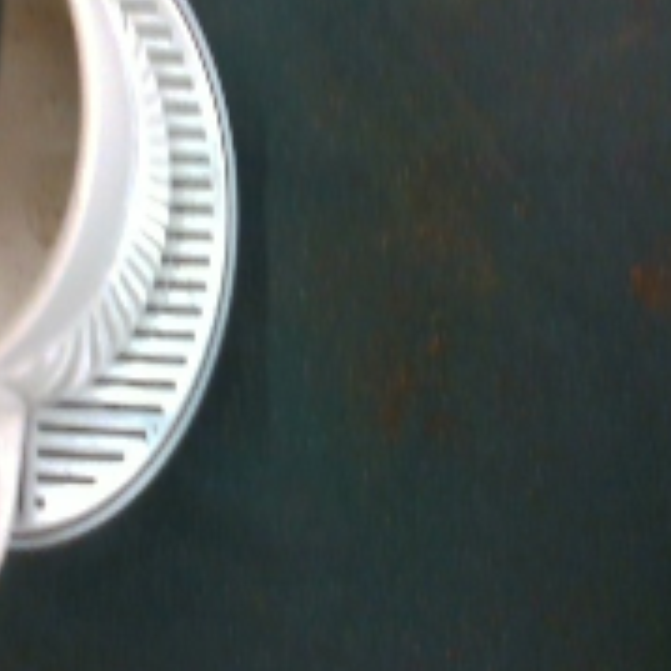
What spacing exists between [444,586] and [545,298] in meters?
0.079

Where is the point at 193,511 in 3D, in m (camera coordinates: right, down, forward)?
(-0.052, 0.043, 0.335)

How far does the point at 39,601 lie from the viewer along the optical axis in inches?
13.10

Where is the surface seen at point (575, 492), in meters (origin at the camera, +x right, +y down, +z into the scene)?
(0.087, 0.038, 0.337)

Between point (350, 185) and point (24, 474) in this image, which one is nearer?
point (24, 474)

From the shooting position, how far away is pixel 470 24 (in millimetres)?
343

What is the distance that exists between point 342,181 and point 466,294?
5.3 cm

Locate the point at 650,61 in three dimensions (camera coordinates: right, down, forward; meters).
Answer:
(0.115, -0.067, 0.343)

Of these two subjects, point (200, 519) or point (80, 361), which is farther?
point (200, 519)

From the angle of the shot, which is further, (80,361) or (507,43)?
(507,43)

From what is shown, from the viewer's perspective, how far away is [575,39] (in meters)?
0.343

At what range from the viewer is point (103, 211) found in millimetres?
249

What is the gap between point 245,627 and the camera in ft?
1.096

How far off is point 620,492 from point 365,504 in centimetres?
9.2

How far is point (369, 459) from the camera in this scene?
0.337m

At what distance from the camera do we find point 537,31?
34.3cm

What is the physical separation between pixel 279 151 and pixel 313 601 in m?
0.111

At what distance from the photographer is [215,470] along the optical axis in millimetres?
336

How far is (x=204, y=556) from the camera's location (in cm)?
33.5

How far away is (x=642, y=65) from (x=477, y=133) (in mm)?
62
